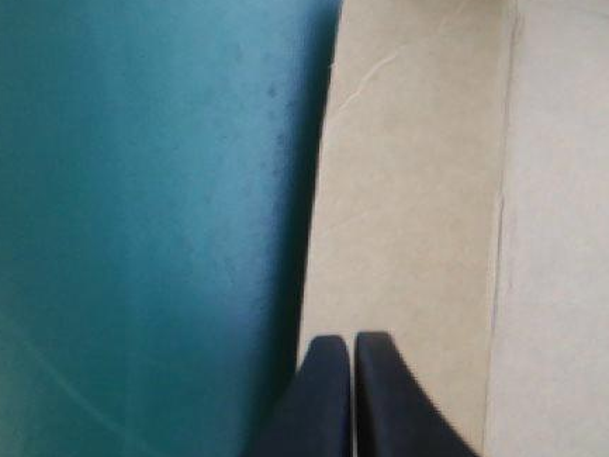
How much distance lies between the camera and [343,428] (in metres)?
0.09

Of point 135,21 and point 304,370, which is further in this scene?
point 135,21

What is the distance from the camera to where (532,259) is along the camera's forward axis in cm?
30.8

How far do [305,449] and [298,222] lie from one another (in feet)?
0.65

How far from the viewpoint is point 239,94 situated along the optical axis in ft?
0.92

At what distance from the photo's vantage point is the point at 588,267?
0.32 metres

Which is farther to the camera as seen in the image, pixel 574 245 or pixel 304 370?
pixel 574 245

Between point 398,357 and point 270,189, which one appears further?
point 270,189

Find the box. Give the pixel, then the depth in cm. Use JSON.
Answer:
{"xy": [602, 252], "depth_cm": 31.7}

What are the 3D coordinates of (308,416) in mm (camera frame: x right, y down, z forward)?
(1, 24, 90)

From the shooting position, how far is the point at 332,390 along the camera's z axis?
96 millimetres

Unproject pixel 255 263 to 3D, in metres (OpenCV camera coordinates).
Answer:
(-0.019, 0.014, 0.272)

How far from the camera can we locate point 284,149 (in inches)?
11.23

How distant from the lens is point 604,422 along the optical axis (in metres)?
0.31

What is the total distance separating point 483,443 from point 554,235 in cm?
9.7

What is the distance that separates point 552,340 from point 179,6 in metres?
0.21

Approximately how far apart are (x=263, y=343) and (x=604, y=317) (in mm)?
159

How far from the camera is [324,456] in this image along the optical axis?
0.08 meters
